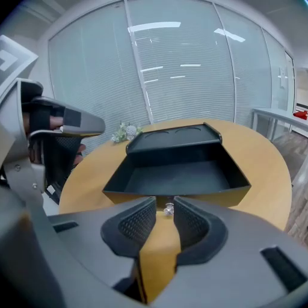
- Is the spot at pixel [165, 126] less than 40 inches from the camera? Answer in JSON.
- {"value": true}
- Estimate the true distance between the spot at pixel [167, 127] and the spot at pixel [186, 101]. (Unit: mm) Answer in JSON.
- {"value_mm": 449}
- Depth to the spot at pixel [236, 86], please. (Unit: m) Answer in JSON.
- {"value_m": 0.671}
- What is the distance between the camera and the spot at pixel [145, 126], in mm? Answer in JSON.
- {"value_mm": 846}
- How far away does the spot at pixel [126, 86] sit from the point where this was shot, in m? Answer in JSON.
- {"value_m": 0.727}
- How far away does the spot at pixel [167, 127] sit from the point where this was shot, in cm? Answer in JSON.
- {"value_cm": 61.8}
